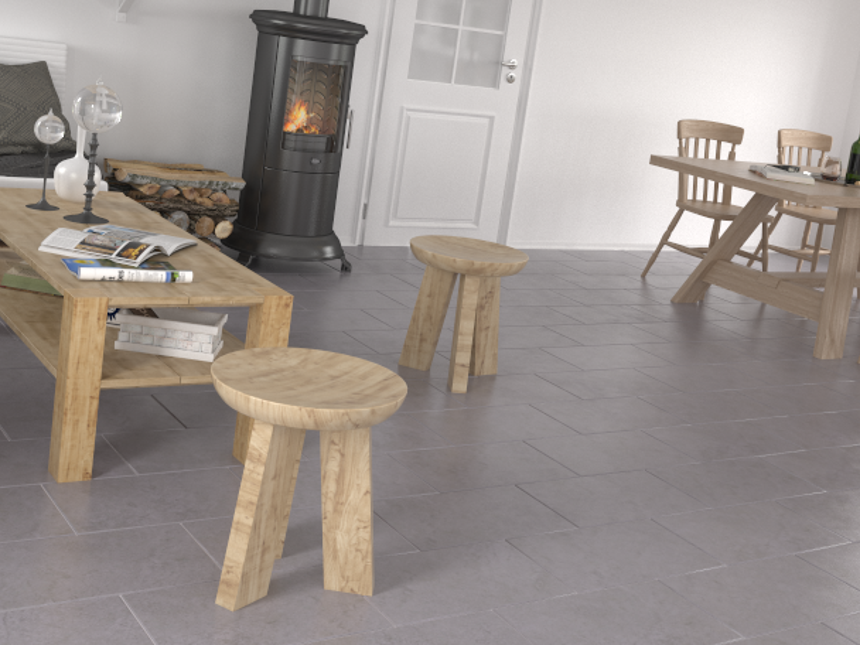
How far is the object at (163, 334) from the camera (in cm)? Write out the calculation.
Opposite edges: (113, 317), (226, 322)
Physical size ≈ 31.7 cm
Size in the image = sqrt((226 - 113)^2 + (322 - 317)^2) = 113 px
Focal length ≈ 1250 px
Depth = focal length * physical size / size in the image = 1250 * 31.7 / 113 = 350.7 cm
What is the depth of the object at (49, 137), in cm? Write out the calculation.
Opposite edges: (51, 108), (42, 210)
Physical size ≈ 33.4 cm
Size in the image = sqrt((51 - 42)^2 + (210 - 108)^2) = 102 px
Depth = focal length * physical size / size in the image = 1250 * 33.4 / 102 = 409.3 cm
